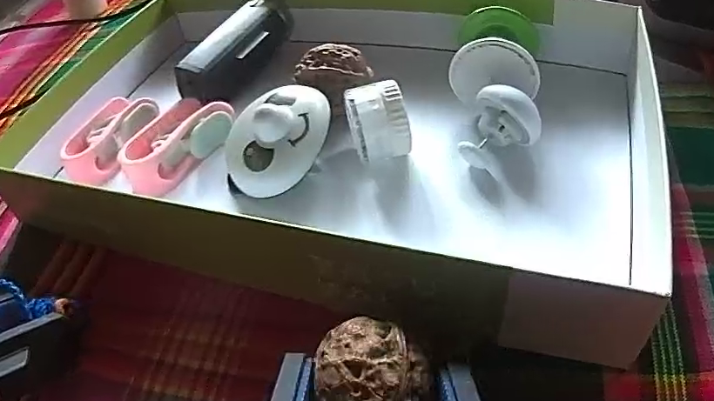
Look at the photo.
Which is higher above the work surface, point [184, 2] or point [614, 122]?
It's point [184, 2].

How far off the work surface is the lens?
It's 12.8 cm up.

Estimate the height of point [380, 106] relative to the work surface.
Its height is 2.6 cm.

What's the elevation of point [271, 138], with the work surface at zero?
It's 2.1 cm up.

